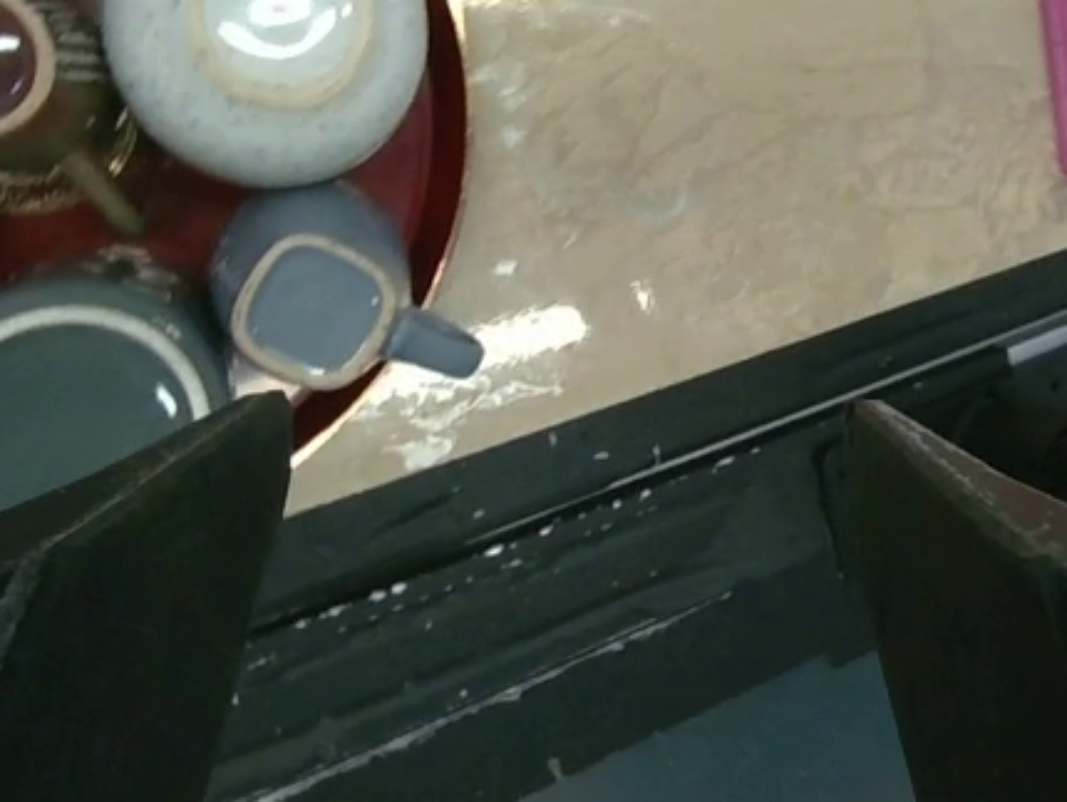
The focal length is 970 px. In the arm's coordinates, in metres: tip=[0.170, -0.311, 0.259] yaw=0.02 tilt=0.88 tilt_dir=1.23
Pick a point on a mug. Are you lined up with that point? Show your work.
Mug: pixel (311, 286)
Spot straight below the gripper: (382, 332)
Offset right in the picture ≈ -0.021 m
Offset up in the picture ≈ 0.013 m
Picture right, in the arm's axes = (cos(yaw), sin(yaw)) = (cos(0.02), sin(0.02)) = (1.000, 0.020)
Picture up, in the arm's axes = (-sin(yaw), cos(yaw)) = (-0.020, 1.000)
Move = offset right × picture right + offset up × picture up = -0.021 × (1.000, 0.020) + 0.013 × (-0.020, 1.000) = (-0.021, 0.013) m
Goal = tip + move = (0.170, -0.311) + (-0.021, 0.013) = (0.149, -0.298) m
Distance to move = √((-0.021)² + 0.013²) = 0.025 m
Lined up (within 0.02 m)? 0.025 ≥ 0.02, so no
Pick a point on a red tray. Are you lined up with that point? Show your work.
Red tray: pixel (415, 175)
Spot straight below the gripper: (382, 332)
Offset right in the picture ≈ 0.028 m
Offset up in the picture ≈ 0.051 m
Picture right, in the arm's axes = (cos(yaw), sin(yaw)) = (cos(0.02), sin(0.02)) = (1.000, 0.020)
Picture up, in the arm's axes = (-sin(yaw), cos(yaw)) = (-0.020, 1.000)
Move = offset right × picture right + offset up × picture up = 0.028 × (1.000, 0.020) + 0.051 × (-0.020, 1.000) = (0.027, 0.052) m
Goal = tip + move = (0.170, -0.311) + (0.027, 0.052) = (0.197, -0.259) m
Distance to move = √(0.027² + 0.052²) = 0.059 m
Lined up (within 0.02 m)? 0.059 ≥ 0.02, so no
